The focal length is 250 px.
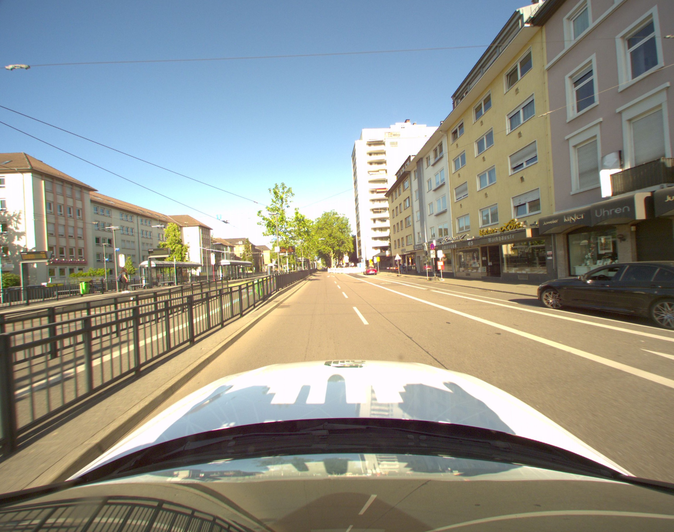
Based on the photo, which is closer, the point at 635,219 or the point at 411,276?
the point at 635,219

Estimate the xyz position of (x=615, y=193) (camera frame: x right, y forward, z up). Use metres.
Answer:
(11.35, 10.46, 2.93)

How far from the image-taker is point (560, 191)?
13436mm

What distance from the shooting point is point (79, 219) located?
4222 centimetres

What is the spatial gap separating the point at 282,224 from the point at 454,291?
12.2m

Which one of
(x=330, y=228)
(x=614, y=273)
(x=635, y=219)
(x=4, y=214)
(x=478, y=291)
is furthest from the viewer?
(x=330, y=228)

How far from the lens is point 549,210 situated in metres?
14.1

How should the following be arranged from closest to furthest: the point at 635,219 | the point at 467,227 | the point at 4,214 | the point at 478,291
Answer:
the point at 635,219, the point at 478,291, the point at 467,227, the point at 4,214

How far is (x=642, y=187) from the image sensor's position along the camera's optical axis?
9568 millimetres

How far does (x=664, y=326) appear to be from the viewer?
17.8ft

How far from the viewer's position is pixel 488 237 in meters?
17.2

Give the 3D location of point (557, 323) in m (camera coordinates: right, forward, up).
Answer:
(5.27, 6.14, -1.42)

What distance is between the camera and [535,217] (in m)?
15.1

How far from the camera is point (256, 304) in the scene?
973cm

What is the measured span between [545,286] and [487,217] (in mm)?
13098

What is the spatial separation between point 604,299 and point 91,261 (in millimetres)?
62519

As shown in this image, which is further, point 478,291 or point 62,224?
point 62,224

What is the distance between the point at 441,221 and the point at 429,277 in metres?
5.92

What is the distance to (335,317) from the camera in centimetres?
768

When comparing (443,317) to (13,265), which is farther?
(13,265)

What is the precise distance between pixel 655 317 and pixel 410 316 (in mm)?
5269

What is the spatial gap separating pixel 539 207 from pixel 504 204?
2642 mm

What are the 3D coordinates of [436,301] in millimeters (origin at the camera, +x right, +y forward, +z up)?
(3931, 10419, -1523)
